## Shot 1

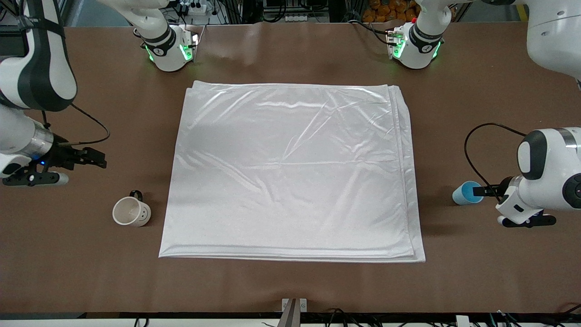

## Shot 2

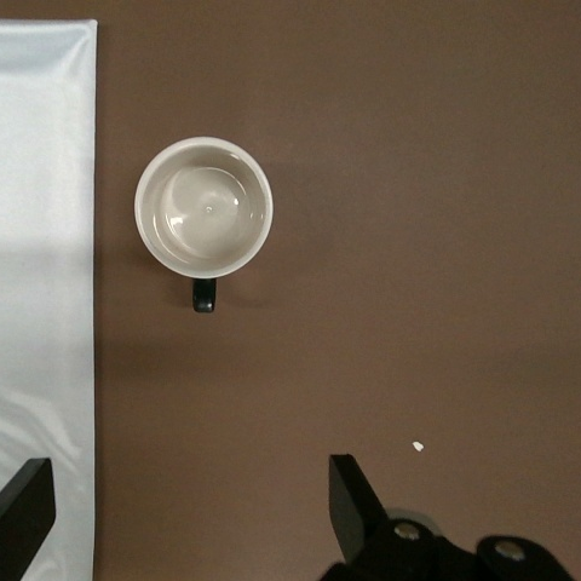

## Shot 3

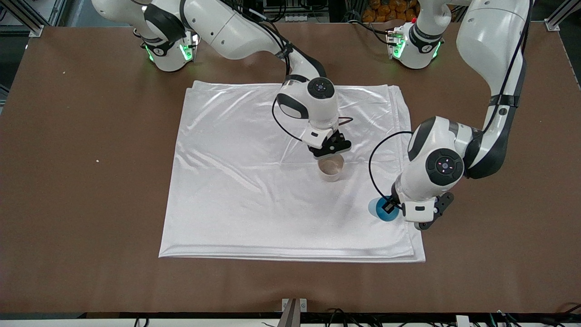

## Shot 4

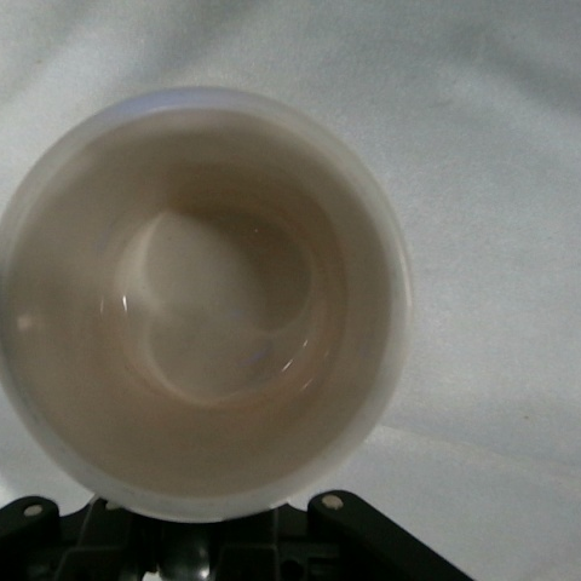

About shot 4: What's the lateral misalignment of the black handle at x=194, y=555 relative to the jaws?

In the left-right direction, the black handle at x=194, y=555 is displaced from the claw by 0.004 m to the right.

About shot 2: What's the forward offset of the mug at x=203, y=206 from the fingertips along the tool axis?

Looking down the gripper's axis, the fingertips are behind the mug at x=203, y=206 by 0.230 m.

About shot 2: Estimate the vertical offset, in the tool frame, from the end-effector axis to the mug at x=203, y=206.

On the wrist cam picture, the mug at x=203, y=206 is away from where the fingers aim, vertically, by 0.104 m up.

